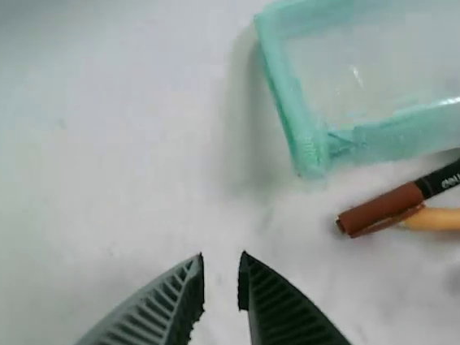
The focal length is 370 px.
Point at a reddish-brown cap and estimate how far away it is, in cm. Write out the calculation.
Location: (399, 203)
Edges: (374, 198), (387, 226)
Apparent span = sqrt((387 - 374)**2 + (226 - 198)**2) = 31 px
Physical span ~ 1.4 cm
Distance from the camera = focal length * physical span / apparent span = 370 * 1.4 / 31 = 16.7 cm
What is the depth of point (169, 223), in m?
0.206
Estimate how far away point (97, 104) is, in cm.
23.8
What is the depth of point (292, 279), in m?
0.185
